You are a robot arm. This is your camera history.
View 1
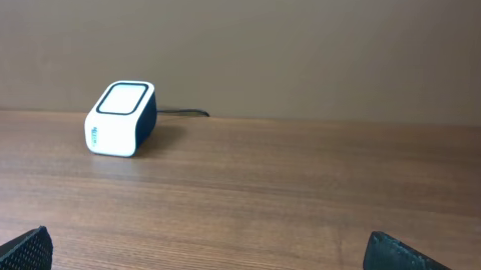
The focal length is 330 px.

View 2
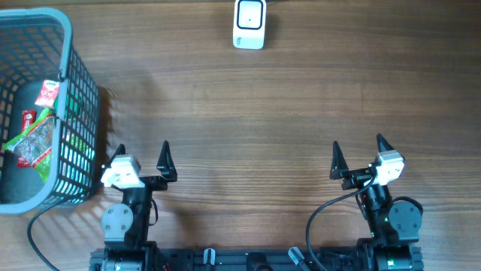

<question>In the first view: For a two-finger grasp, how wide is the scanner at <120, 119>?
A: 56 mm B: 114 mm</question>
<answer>B</answer>
